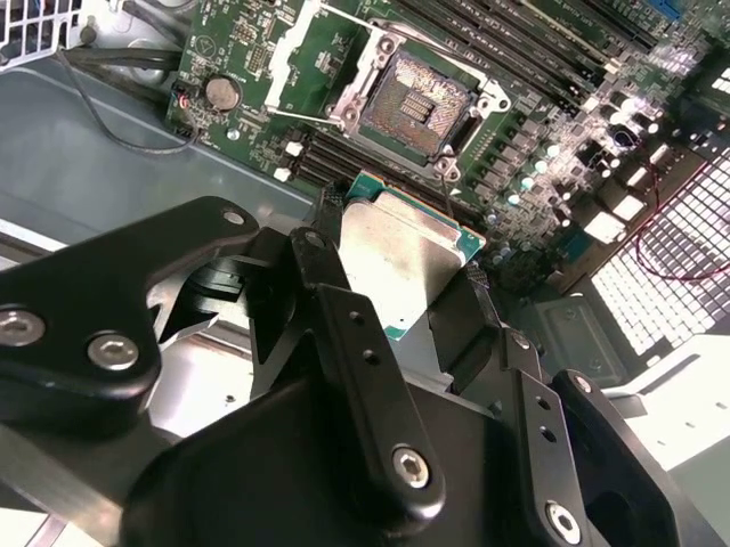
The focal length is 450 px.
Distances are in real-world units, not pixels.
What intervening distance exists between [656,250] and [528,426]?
251 millimetres

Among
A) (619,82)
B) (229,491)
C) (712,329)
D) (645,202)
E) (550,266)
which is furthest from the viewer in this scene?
(550,266)

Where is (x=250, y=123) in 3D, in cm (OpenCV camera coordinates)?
(-7.5, -9.8, 30.0)

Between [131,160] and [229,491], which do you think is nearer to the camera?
[229,491]

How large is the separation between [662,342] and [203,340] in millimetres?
374

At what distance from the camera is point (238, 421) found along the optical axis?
6.7 cm

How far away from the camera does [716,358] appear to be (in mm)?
221

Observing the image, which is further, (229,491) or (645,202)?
(645,202)

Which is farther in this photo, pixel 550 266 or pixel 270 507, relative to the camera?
pixel 550 266

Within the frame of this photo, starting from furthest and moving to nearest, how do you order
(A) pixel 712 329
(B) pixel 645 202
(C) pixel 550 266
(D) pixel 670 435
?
(D) pixel 670 435 > (C) pixel 550 266 > (B) pixel 645 202 > (A) pixel 712 329

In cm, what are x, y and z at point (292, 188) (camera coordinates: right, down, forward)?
(-5.1, -6.0, 32.6)

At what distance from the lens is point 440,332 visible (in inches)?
5.73

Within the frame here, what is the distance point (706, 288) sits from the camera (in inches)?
9.38

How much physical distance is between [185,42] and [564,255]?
1.000 feet

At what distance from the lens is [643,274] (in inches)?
10.98

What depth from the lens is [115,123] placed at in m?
0.28

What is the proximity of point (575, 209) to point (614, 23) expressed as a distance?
0.12 meters

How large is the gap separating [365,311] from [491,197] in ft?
0.85

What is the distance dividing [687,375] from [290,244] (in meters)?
0.23

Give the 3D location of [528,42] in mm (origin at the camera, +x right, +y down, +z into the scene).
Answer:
(97, -134, 263)

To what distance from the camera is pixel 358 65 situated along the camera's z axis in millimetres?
269

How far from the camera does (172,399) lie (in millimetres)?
441

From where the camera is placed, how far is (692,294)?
244 millimetres
